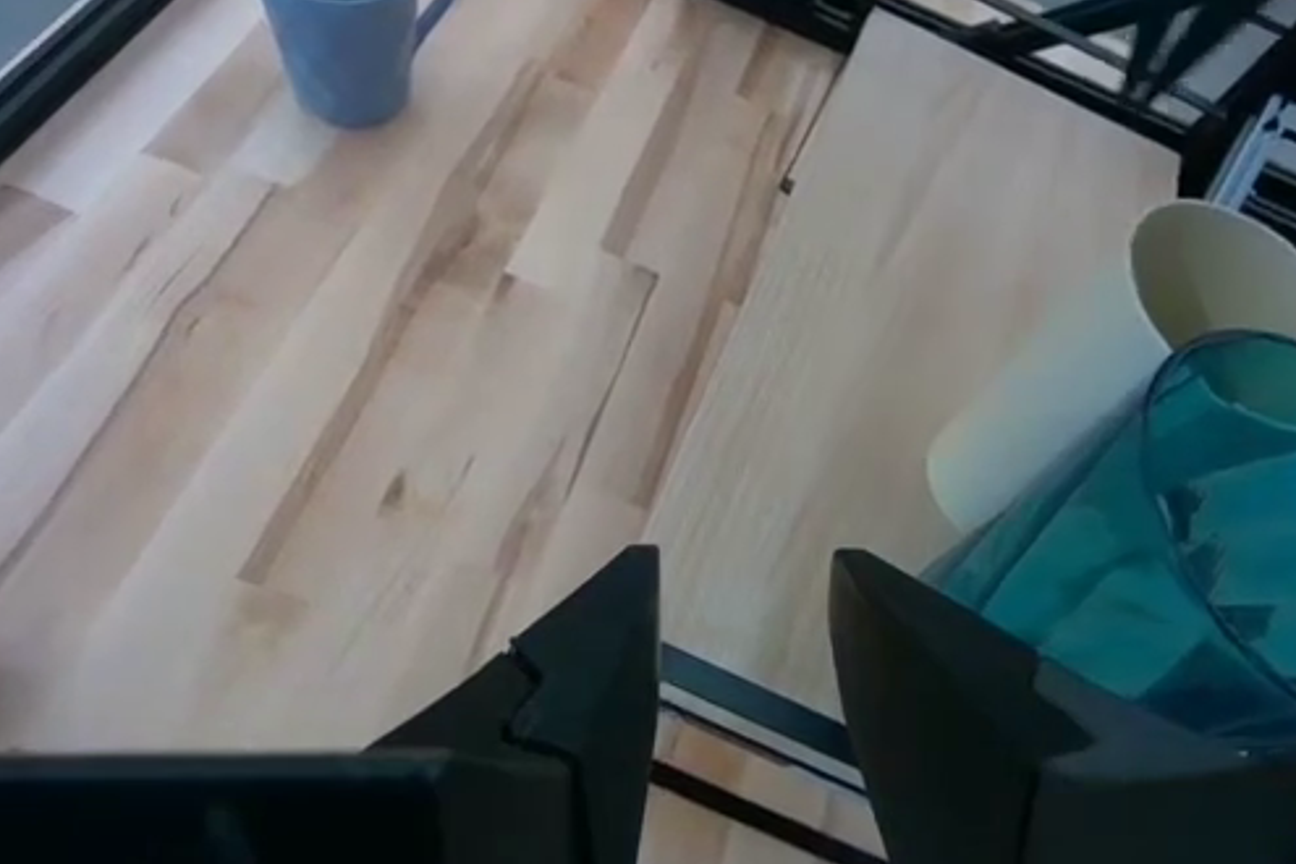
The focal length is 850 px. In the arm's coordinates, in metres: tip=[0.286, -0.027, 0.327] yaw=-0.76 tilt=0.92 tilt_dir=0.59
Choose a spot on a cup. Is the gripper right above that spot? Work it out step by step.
Cup: pixel (1137, 349)
Spot straight below the gripper: (498, 835)
Offset right in the picture ≈ 0.135 m
Offset up in the picture ≈ 0.098 m
Picture right, in the arm's axes = (cos(yaw), sin(yaw)) = (cos(-0.76), sin(-0.76)) = (0.725, -0.689)
Picture up, in the arm's axes = (-sin(yaw), cos(yaw)) = (0.689, 0.725)
Move = offset right × picture right + offset up × picture up = 0.135 × (0.725, -0.689) + 0.098 × (0.689, 0.725) = (0.165, -0.022) m
Goal = tip + move = (0.286, -0.027) + (0.165, -0.022) = (0.451, -0.049) m
Length of the move = √(0.165² + (-0.022)²) = 0.166 m
Lined up (within 0.02 m)? 0.166 ≥ 0.02, so no
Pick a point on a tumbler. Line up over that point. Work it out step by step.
Tumbler: pixel (1294, 532)
Spot straight below the gripper: (498, 835)
Offset right in the picture ≈ 0.162 m
Offset up in the picture ≈ 0.046 m
Picture right, in the arm's axes = (cos(yaw), sin(yaw)) = (cos(-0.76), sin(-0.76)) = (0.725, -0.689)
Picture up, in the arm's axes = (-sin(yaw), cos(yaw)) = (0.689, 0.725)
Move = offset right × picture right + offset up × picture up = 0.162 × (0.725, -0.689) + 0.046 × (0.689, 0.725) = (0.149, -0.078) m
Goal = tip + move = (0.286, -0.027) + (0.149, -0.078) = (0.435, -0.105) m
Length of the move = √(0.149² + (-0.078)²) = 0.168 m
Lined up before the move (within 0.02 m)? 0.168 ≥ 0.02, so no
